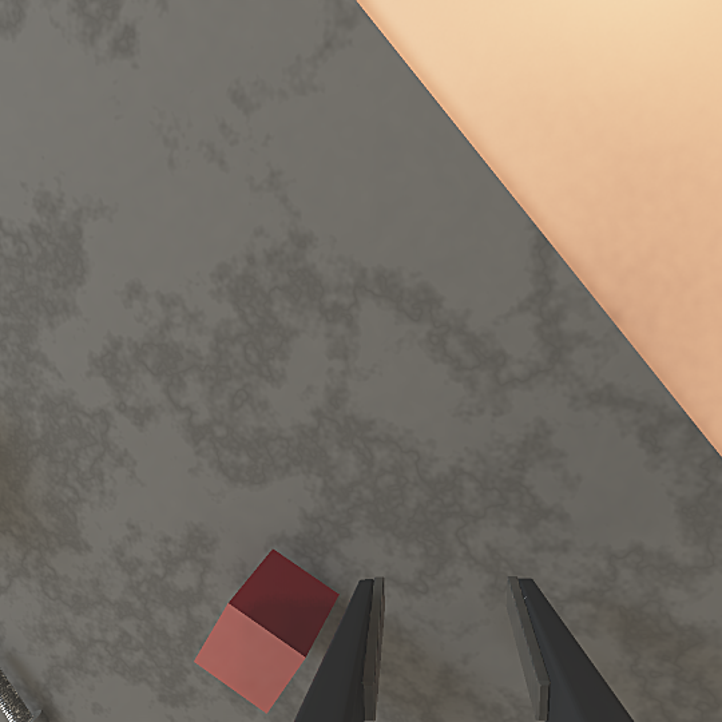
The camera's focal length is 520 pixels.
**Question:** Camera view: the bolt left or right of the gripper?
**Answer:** left

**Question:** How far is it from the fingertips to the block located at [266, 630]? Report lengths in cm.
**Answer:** 4.6 cm

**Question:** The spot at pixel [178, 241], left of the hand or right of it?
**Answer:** left

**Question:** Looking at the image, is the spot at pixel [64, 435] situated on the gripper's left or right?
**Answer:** left

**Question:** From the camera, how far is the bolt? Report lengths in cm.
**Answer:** 18.8 cm

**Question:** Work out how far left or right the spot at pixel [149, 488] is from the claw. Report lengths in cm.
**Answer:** 9.0 cm left

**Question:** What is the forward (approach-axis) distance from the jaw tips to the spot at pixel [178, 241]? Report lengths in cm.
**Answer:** 2.6 cm

